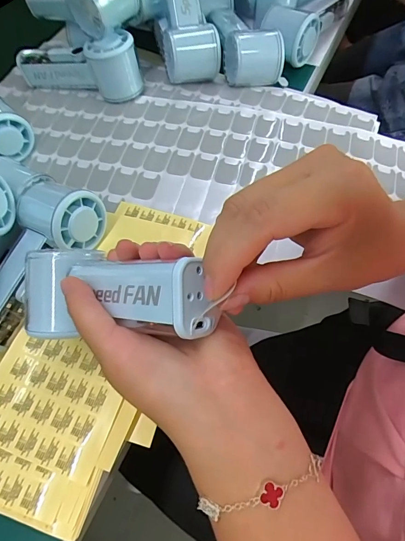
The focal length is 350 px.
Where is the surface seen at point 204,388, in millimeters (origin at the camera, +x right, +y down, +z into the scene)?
(1, 53, 160)

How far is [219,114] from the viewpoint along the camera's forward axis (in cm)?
41.6

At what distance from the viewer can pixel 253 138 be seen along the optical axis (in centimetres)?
39.0

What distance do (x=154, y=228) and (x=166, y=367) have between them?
20.1 centimetres

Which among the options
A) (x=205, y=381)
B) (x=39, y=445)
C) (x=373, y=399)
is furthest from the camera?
(x=373, y=399)

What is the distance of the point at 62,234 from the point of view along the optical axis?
304 mm

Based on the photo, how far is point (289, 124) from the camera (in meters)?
0.400

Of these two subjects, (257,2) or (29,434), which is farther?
(257,2)

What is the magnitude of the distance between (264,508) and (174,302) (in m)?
0.094

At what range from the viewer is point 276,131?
1.294 ft

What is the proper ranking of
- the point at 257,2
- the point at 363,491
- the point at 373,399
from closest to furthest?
1. the point at 363,491
2. the point at 373,399
3. the point at 257,2

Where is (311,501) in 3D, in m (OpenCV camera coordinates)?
(0.048, 0.101, 0.155)

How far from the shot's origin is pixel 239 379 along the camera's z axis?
166 mm

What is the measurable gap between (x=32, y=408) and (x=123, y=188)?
221 mm

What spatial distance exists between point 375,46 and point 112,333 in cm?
92.1

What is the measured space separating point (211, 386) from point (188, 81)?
405 millimetres

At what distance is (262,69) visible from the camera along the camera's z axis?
428 mm

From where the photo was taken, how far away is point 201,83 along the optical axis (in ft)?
1.464

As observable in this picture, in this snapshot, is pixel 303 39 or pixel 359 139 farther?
pixel 303 39

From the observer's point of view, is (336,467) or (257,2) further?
(257,2)

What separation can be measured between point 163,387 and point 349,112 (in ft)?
1.274

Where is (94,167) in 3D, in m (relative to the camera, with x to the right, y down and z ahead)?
(-0.119, -0.113, 0.389)

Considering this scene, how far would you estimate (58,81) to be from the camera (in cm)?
45.7
